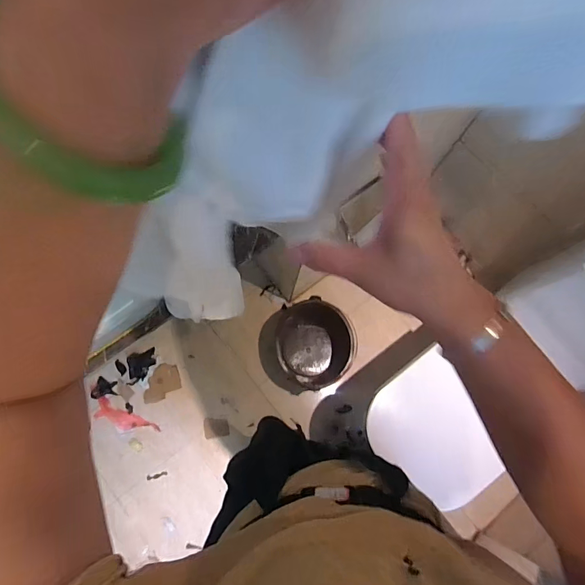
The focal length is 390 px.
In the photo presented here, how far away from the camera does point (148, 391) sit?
135.8cm

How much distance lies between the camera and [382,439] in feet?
3.129

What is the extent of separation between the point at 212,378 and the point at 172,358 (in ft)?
0.528

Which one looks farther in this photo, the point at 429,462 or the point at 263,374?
the point at 263,374

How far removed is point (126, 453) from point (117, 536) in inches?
9.79

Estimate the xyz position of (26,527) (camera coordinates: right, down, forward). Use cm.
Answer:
(-11.8, 10.5, 16.7)

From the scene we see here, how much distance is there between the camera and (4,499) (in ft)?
0.555

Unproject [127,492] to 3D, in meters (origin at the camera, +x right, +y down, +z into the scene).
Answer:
(-0.540, 0.655, 1.241)

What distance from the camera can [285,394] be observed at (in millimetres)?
1380

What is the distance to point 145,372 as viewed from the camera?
1377mm

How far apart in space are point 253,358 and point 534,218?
0.967 metres

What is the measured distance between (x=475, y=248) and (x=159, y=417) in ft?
3.926

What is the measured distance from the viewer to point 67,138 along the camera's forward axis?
0.120 m

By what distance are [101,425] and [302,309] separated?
0.792 metres

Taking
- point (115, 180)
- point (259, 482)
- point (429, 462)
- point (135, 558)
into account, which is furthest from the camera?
point (135, 558)

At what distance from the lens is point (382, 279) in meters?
0.279

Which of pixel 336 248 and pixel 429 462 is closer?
pixel 336 248

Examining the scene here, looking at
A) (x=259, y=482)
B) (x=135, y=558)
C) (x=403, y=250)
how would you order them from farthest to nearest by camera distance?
(x=135, y=558)
(x=259, y=482)
(x=403, y=250)

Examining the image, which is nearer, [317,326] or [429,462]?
[429,462]

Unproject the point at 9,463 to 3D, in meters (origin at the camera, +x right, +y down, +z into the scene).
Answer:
(-0.133, 0.081, 0.178)

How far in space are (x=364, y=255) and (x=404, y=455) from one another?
0.825 m

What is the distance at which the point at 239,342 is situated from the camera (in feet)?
4.684

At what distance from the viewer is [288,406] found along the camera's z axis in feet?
4.488
